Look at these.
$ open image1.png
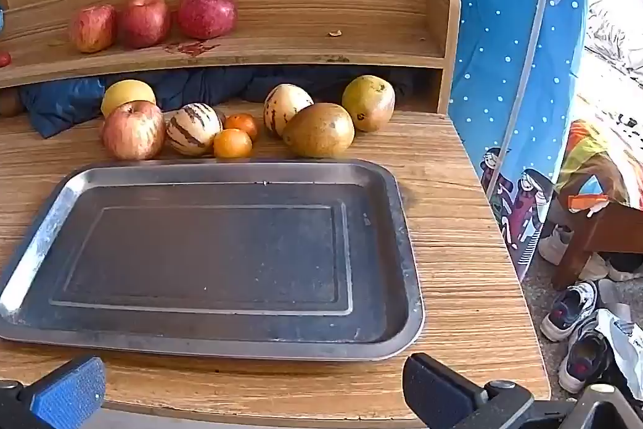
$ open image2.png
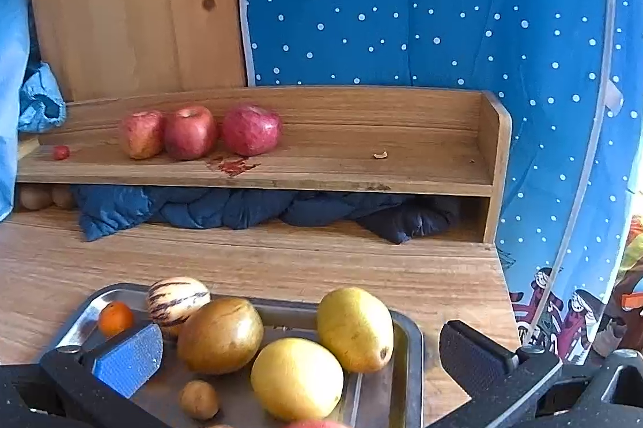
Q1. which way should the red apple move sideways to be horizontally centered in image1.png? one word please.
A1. right

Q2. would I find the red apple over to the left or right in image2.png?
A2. left

